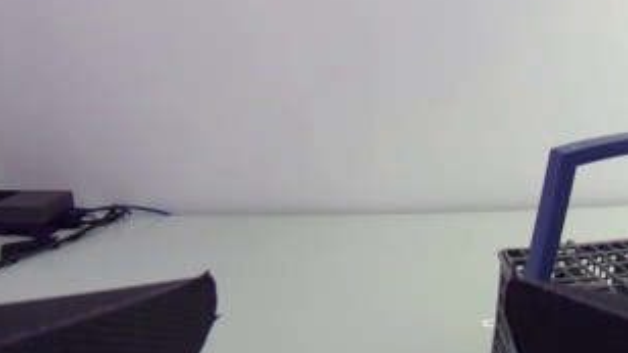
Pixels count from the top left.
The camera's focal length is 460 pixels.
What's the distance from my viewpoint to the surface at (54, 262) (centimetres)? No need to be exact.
61
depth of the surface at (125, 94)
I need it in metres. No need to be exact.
0.79
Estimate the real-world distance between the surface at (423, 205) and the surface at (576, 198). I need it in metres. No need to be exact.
0.30
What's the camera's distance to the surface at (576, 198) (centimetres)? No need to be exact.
78
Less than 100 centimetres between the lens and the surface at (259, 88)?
yes
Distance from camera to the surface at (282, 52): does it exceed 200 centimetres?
no
